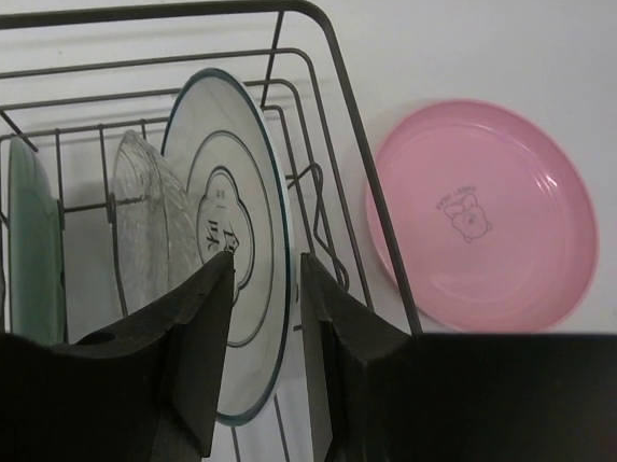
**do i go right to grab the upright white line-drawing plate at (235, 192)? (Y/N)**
N

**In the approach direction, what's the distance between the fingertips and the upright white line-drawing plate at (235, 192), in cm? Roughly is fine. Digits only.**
5

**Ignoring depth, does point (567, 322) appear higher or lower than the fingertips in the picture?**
lower

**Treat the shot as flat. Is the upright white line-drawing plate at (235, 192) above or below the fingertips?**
above

